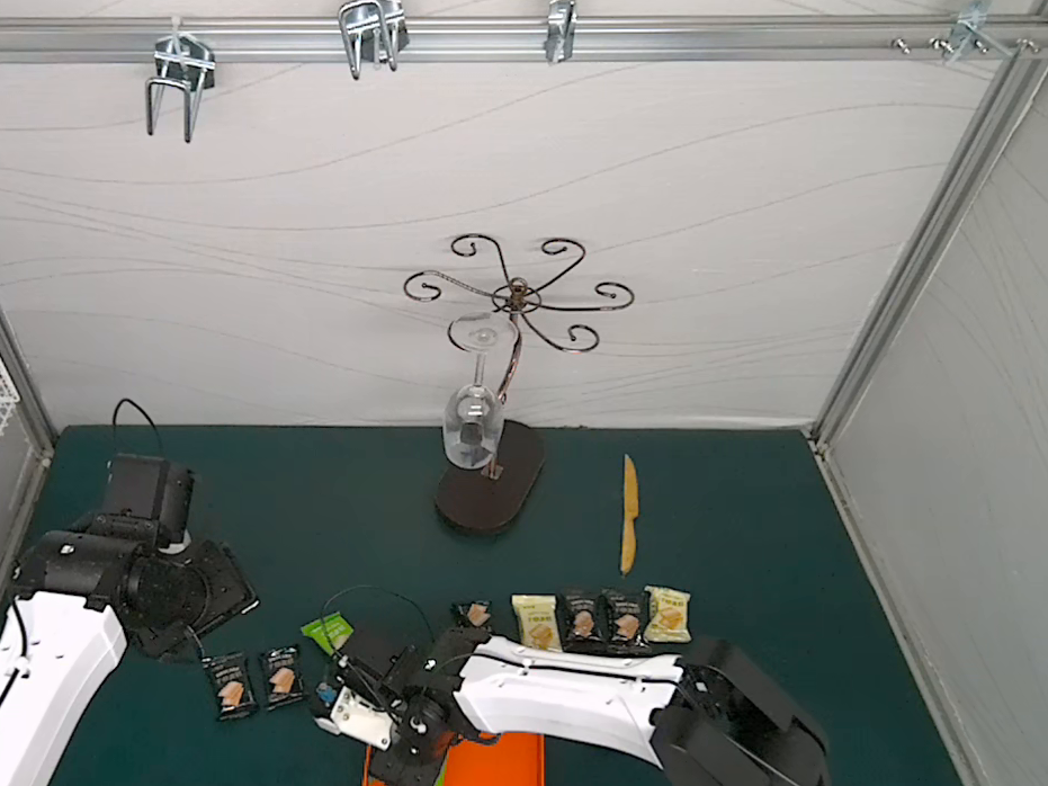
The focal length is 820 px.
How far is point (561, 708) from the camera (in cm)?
58.0
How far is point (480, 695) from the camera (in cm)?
63.6
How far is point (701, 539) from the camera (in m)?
1.110
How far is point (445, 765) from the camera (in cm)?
83.2
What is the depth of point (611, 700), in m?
0.553
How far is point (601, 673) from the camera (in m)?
0.576
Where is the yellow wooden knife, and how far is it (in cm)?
(630, 493), 116.5 cm
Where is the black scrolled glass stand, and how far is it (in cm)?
(486, 500), 115.5 cm
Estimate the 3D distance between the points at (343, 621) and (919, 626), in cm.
75.0
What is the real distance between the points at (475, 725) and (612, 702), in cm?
14.3
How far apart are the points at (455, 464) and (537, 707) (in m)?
0.430
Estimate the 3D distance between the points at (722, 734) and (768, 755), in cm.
4.0
